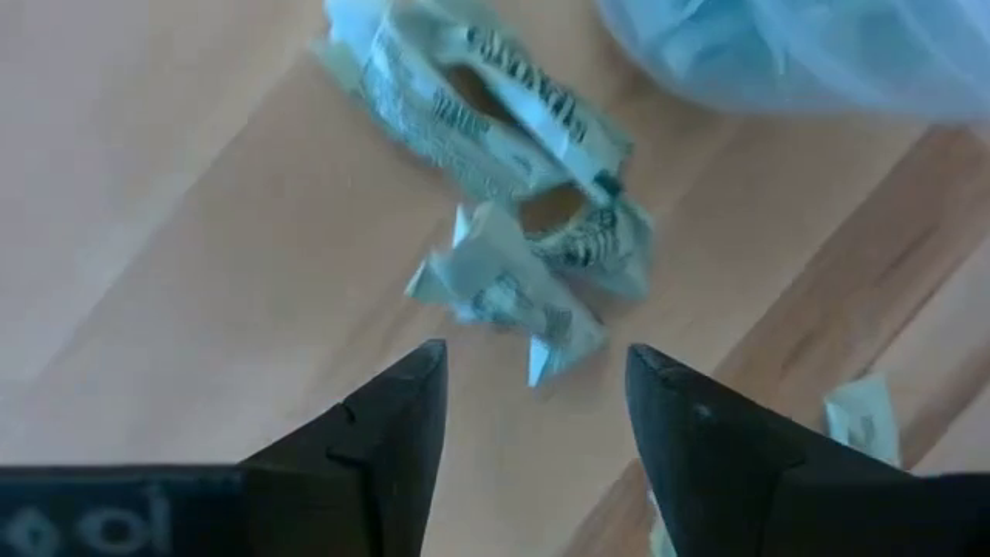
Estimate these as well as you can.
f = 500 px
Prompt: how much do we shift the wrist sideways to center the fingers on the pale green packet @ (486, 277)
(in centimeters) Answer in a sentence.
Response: The sideways correction needed to align the end effector with the pale green packet @ (486, 277) is 1.2 centimeters left.

